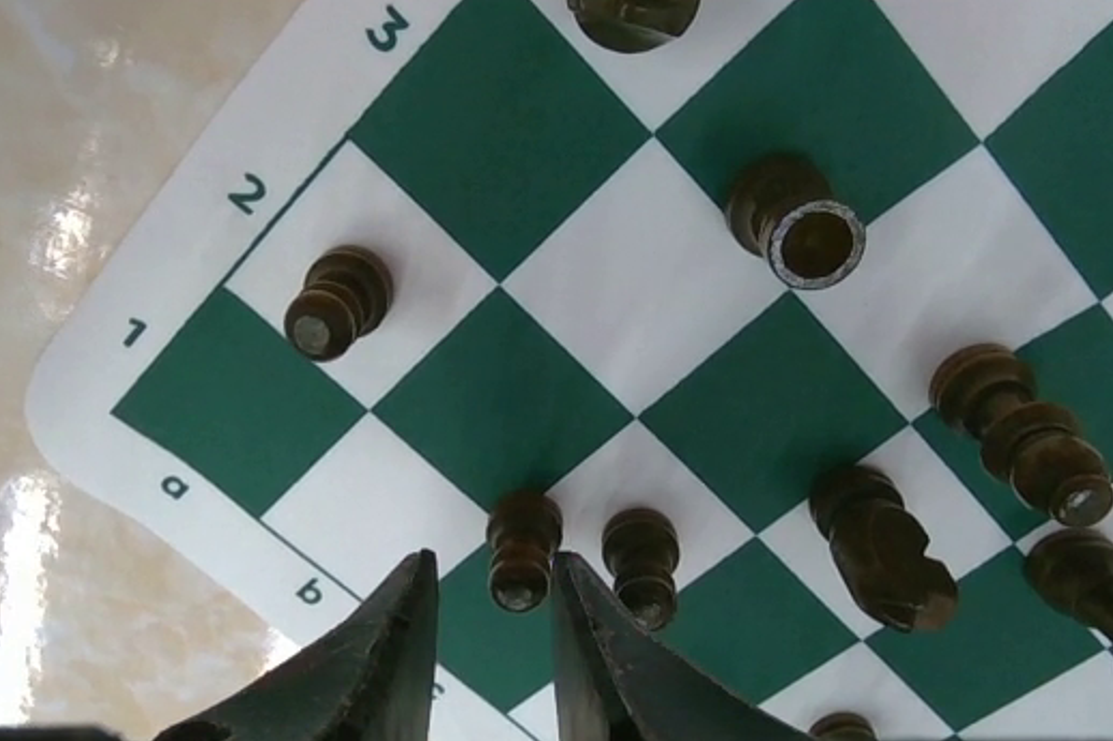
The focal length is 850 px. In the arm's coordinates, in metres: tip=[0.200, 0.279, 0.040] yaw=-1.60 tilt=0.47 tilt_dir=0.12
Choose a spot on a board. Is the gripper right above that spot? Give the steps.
Board: at (991, 93)
Going straight down, the gripper lands at: (502, 525)
Error right in the image ~ 0.079 m
Error up in the image ~ 0.078 m
Image right, in the arm's axes = (cos(yaw), sin(yaw)) = (cos(-1.60), sin(-1.60)) = (-0.029, -1.000)
Image up, in the arm's axes = (-sin(yaw), cos(yaw)) = (1.000, -0.029)
Move = error right * image right + error up * image up = 0.079 * (-0.029, -1.000) + 0.078 * (1.000, -0.029) = (0.076, -0.081) m
Goal = tip + move = (0.200, 0.279) + (0.076, -0.081) = (0.276, 0.198) m
Length of the move = sqrt(0.076**2 + (-0.081)**2) = 0.111 m
Lined up (within 0.02 m)? 0.111 >= 0.02, so no
